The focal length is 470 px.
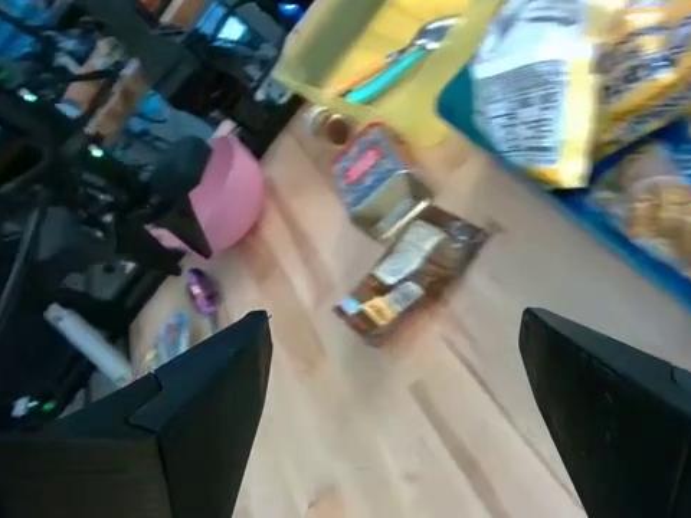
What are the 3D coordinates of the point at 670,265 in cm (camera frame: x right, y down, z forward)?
(16.7, 0.3, 23.4)

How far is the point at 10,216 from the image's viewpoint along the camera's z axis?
0.332m

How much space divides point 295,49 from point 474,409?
1.539 feet

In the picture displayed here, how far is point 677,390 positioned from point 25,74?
45.2cm

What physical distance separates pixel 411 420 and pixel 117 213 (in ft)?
0.935

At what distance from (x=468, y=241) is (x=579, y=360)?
26.6 cm

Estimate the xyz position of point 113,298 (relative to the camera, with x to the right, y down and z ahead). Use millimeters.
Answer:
(-349, 59, 716)

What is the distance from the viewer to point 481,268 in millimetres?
335

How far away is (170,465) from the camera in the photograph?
2.46 inches

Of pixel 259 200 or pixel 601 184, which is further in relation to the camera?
pixel 259 200

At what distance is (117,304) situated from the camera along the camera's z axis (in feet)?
2.301

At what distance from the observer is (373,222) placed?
0.397 meters

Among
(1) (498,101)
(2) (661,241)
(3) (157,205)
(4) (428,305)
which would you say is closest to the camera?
(2) (661,241)

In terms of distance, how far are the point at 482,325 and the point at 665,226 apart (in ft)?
0.412

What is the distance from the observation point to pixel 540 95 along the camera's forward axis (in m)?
0.237

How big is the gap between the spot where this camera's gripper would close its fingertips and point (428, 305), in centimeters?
25.1

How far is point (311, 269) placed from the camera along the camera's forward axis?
1.531 ft

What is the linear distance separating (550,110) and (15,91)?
36.6 centimetres

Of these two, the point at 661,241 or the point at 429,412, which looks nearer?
the point at 661,241

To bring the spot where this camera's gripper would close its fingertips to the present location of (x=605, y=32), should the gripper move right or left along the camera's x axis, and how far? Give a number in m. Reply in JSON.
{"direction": "right", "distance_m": 0.109}

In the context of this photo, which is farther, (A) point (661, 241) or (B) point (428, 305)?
(B) point (428, 305)

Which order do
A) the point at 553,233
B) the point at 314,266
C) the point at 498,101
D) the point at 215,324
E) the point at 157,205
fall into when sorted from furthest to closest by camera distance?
the point at 215,324 > the point at 314,266 > the point at 157,205 > the point at 553,233 > the point at 498,101

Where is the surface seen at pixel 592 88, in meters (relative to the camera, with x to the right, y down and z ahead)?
(0.122, -0.084, 0.225)

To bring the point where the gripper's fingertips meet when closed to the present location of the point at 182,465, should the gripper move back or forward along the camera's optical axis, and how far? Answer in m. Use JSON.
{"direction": "back", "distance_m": 0.043}

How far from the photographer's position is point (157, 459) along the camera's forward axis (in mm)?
59

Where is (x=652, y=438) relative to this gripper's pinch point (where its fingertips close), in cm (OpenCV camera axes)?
(3.4, 1.1, -3.7)

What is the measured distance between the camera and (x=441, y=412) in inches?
12.32
